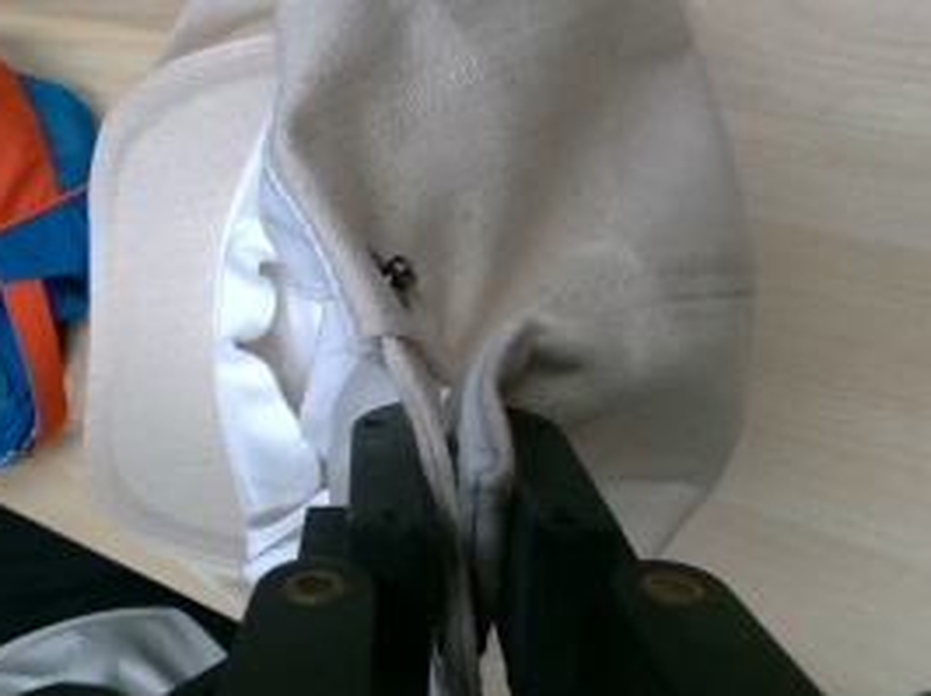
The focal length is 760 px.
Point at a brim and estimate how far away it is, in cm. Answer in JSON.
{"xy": [180, 131], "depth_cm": 24.7}
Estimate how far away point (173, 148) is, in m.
0.25
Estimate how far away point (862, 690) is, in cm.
21.8
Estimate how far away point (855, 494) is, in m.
0.21
